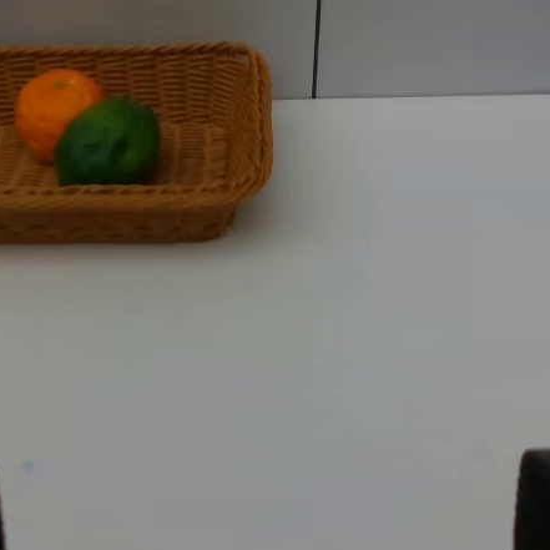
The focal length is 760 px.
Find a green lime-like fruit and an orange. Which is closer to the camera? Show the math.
Green lime-like fruit: at (110, 144), depth ~ 52.3 cm
Orange: at (60, 94), depth ~ 57.6 cm
Comparison: 52.3 < 57.6
Answer: green lime-like fruit
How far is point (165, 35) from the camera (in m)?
0.639
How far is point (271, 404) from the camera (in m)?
0.453
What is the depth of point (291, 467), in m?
0.424
